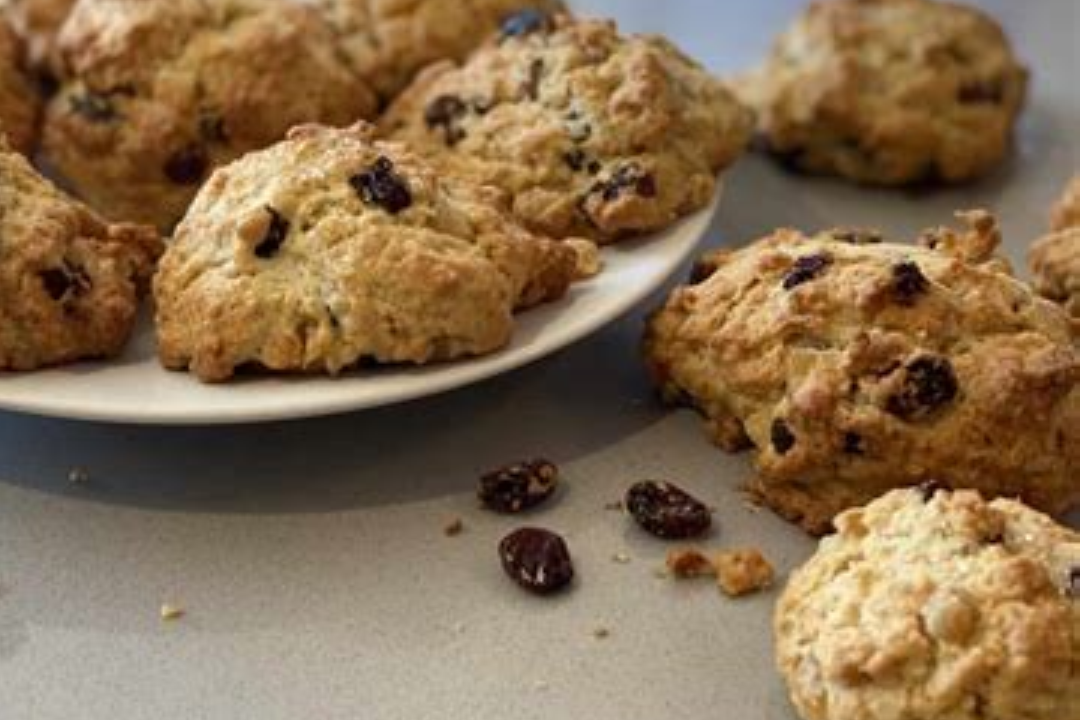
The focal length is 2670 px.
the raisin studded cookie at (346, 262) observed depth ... 40.7 cm
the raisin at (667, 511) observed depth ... 40.8 cm
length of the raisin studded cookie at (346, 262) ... 6.7 cm
